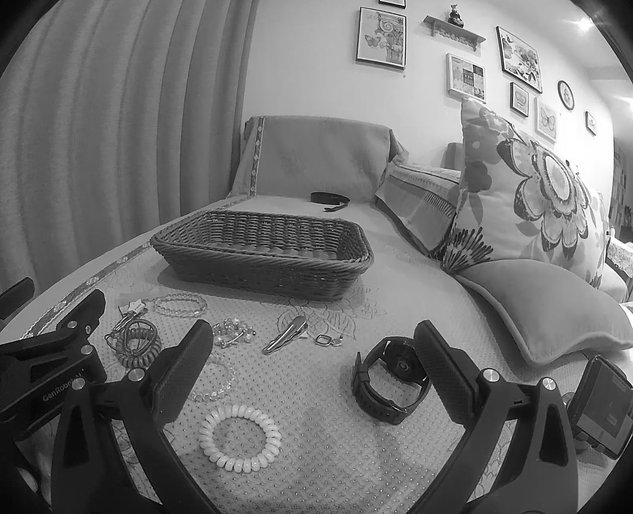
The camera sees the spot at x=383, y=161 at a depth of 116.5cm.
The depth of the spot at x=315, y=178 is 117.8cm.
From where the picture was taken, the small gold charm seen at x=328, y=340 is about 23.2cm away.
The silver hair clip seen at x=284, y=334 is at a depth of 22.6cm.
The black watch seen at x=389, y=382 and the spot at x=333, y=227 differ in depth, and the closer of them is the black watch seen at x=389, y=382.
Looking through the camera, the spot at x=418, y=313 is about 29.4cm away.
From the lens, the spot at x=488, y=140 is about 34.2cm away.
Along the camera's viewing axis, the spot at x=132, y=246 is 41.9cm out.
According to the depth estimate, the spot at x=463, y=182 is 41.2cm from the camera.
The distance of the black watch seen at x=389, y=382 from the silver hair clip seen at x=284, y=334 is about 10.9cm.
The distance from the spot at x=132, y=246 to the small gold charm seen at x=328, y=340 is 46.4cm.
